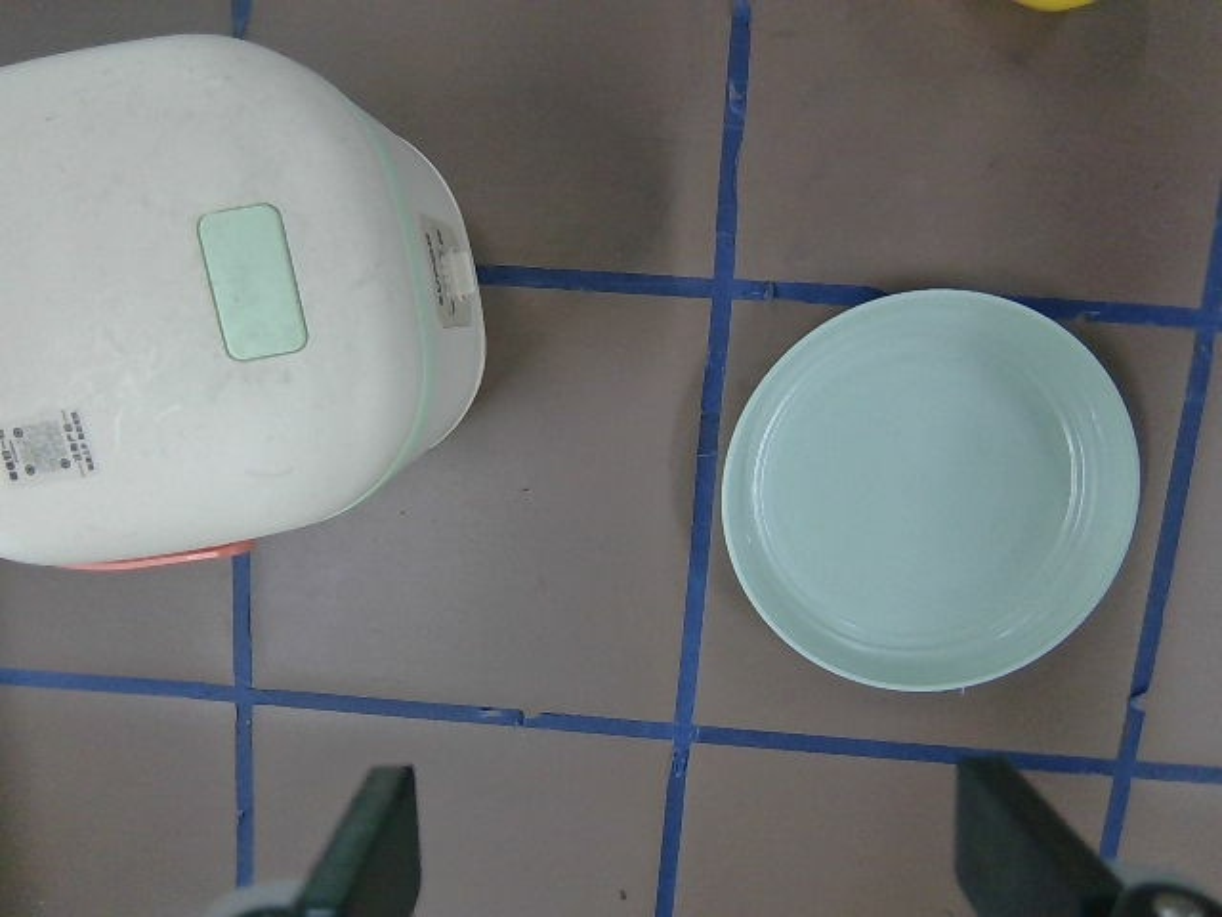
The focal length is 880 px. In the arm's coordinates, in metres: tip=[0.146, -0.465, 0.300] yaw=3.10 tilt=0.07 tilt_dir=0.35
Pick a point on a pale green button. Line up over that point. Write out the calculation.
Pale green button: pixel (249, 258)
Where the gripper would land: (678, 498)
Gap right in the picture ~ -0.131 m
Gap up in the picture ~ 0.108 m
Picture right, in the arm's axes = (cos(yaw), sin(yaw)) = (cos(3.10), sin(3.10)) = (-0.999, 0.042)
Picture up, in the arm's axes = (-sin(yaw), cos(yaw)) = (-0.042, -0.999)
Move = gap right * picture right + gap up * picture up = -0.131 * (-0.999, 0.042) + 0.108 * (-0.042, -0.999) = (0.126, -0.113) m
New position = tip + move = (0.146, -0.465) + (0.126, -0.113) = (0.272, -0.578) m
Distance to move = sqrt(0.126**2 + (-0.113)**2) = 0.169 m
Lined up already (within 0.02 m)? 0.169 >= 0.02, so no
